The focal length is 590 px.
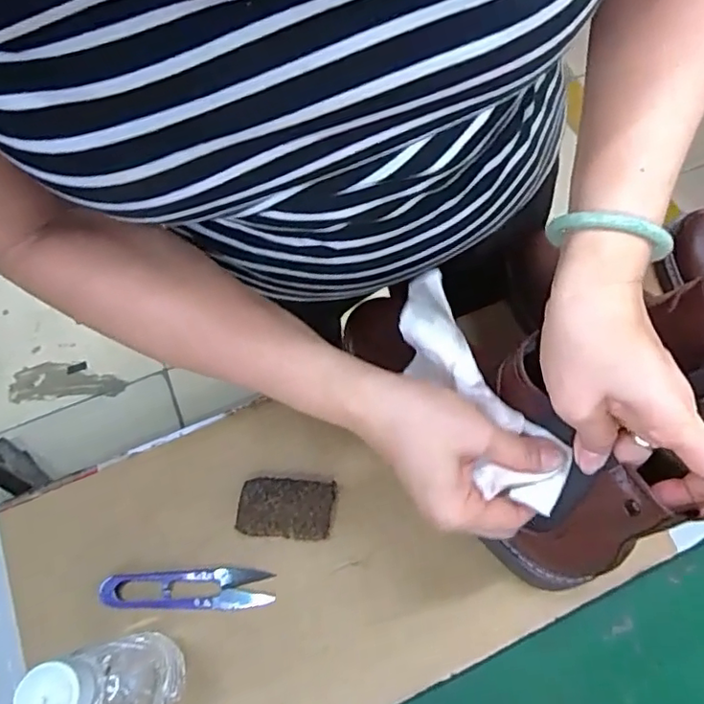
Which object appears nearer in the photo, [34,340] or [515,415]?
[515,415]

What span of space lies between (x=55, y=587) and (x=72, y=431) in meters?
0.883

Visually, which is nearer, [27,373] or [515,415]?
[515,415]

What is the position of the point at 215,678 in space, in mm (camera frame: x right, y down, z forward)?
(-95, 229, 408)

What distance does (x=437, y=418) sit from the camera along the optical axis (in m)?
0.302

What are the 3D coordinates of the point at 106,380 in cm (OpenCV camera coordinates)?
(-52.3, 6.4, 129.6)

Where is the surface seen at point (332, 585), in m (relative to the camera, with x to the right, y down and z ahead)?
(-0.014, 0.172, 0.426)

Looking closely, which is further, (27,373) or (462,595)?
(27,373)

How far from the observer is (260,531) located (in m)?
0.436

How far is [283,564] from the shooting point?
43.7 centimetres

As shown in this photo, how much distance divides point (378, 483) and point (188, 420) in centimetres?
90.2

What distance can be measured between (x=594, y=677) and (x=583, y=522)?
14.6 cm

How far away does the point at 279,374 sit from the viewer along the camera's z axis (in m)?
0.319

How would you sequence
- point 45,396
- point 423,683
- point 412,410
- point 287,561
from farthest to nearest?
point 45,396
point 287,561
point 423,683
point 412,410

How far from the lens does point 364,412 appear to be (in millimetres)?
306

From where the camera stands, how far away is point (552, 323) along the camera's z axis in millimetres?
285

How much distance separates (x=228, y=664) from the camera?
411 millimetres

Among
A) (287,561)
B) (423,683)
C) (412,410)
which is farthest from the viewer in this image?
(287,561)

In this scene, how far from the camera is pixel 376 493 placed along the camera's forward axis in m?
0.453

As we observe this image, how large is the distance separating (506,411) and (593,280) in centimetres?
9.0

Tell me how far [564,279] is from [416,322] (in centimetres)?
9.4

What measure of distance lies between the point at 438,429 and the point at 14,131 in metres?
0.217

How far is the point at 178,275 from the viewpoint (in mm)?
331
